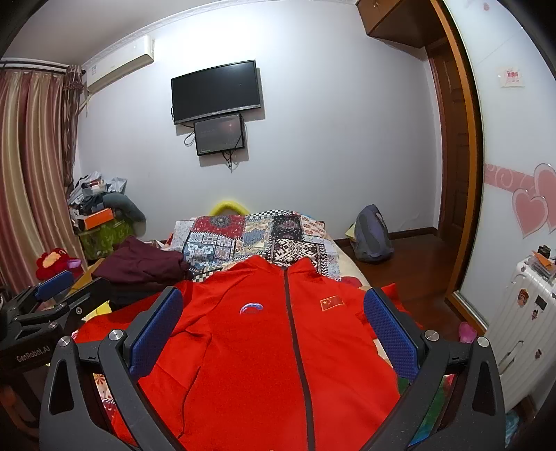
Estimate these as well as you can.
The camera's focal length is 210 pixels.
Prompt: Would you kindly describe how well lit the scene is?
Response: Brightly and evenly lit

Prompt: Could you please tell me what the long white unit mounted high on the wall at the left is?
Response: It is an air conditioner.

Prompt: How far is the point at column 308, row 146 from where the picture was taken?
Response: around 1.66 metres

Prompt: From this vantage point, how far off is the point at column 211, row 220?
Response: around 1.07 metres

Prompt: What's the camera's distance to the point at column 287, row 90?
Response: around 1.49 metres

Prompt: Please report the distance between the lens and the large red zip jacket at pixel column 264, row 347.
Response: around 0.39 metres

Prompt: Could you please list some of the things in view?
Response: There is a bed with clothing on it, a curtain, a backpack, wall-mounted screens, an air conditioner, a door and a white cabinet.

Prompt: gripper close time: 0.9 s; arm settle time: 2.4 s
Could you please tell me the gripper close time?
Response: The gripper close time is 0.9 s.

